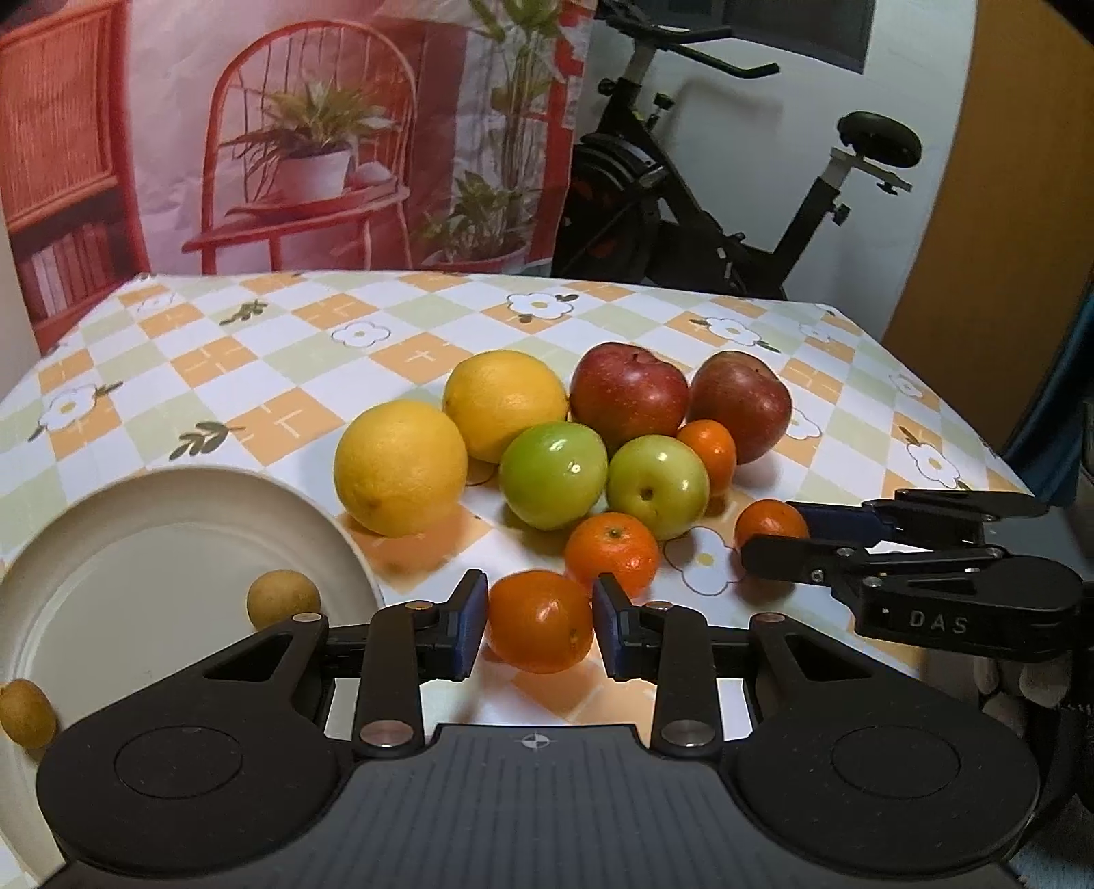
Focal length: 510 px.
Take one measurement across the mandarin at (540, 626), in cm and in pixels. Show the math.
Actual size ~ 3.2 cm
Opposite edges: (540, 569), (540, 674)
Size in pixels = 674 - 569 = 105 px
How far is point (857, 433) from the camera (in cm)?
33.9
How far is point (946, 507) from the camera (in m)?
0.187
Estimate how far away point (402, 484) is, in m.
0.192
